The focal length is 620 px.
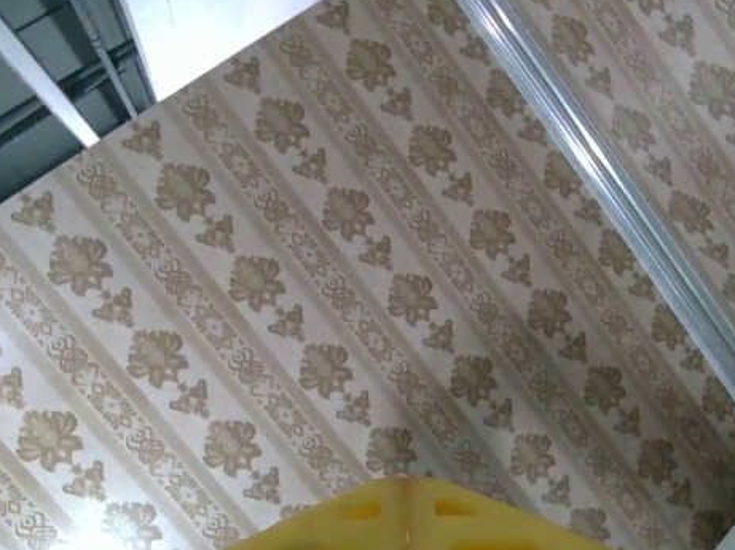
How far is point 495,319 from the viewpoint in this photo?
32.24 inches

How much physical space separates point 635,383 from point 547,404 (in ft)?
0.455

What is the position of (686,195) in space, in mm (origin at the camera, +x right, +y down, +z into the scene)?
(405, -101, 766)

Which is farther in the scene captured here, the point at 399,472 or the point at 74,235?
the point at 399,472

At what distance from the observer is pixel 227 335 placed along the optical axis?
2.441 feet

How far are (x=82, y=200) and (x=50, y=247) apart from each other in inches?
2.47

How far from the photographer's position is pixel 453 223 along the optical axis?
0.813m

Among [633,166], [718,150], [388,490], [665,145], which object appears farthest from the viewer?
[633,166]

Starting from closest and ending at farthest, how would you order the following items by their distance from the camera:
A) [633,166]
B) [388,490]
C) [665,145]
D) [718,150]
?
[388,490], [718,150], [665,145], [633,166]

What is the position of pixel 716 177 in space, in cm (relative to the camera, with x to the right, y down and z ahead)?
(41.0, -11.4, 70.6)

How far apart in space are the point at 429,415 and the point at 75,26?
3.491 meters

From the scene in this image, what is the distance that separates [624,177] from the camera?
32.39 inches

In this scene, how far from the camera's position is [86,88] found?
11.842ft

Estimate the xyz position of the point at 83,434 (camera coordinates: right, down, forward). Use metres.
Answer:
(-0.315, 0.178, 0.706)

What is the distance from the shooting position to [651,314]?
0.867 meters

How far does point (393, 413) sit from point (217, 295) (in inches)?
10.25

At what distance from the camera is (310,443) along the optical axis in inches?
29.97

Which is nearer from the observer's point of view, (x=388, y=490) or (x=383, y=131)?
(x=388, y=490)

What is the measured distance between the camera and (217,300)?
74.3cm

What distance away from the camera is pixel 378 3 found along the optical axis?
79.9 cm

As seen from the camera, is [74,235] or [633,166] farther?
[633,166]

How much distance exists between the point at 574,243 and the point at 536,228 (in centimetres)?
6.0

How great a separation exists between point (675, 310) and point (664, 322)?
0.082ft
